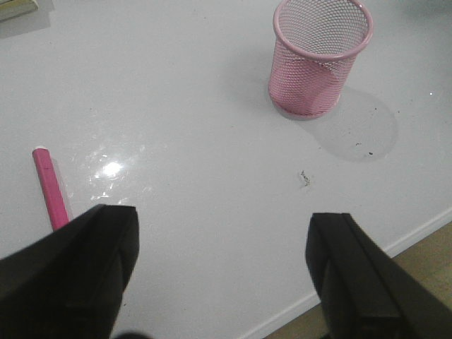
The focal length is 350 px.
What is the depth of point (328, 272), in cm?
9.1
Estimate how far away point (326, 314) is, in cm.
9.2
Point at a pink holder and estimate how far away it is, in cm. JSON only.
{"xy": [322, 34], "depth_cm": 36.0}
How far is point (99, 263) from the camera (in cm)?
8.4
